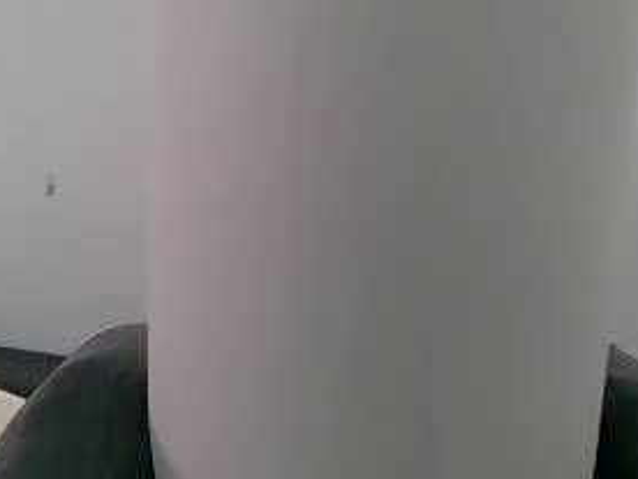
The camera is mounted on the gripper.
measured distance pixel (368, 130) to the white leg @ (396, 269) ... 9 mm
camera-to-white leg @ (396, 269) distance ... 59 mm
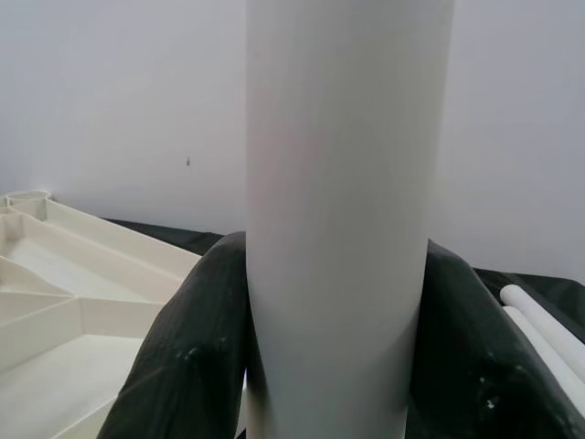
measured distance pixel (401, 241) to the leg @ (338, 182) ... 15 mm
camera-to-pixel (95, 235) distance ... 437 mm
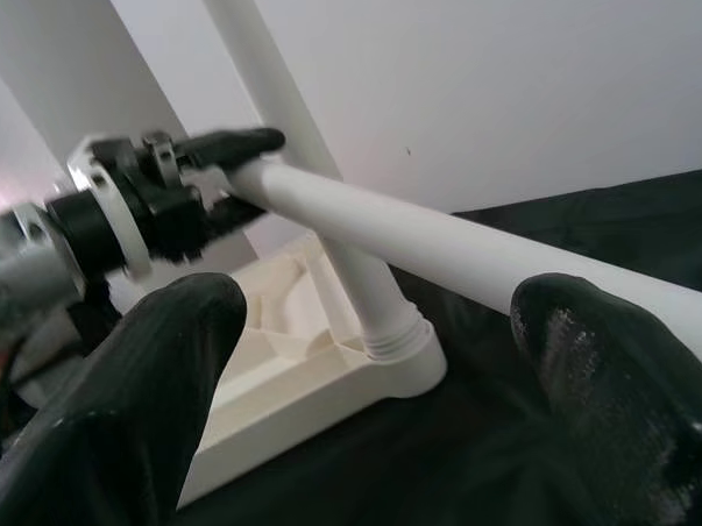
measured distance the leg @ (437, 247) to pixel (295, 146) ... 143 mm
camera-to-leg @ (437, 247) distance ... 184 mm
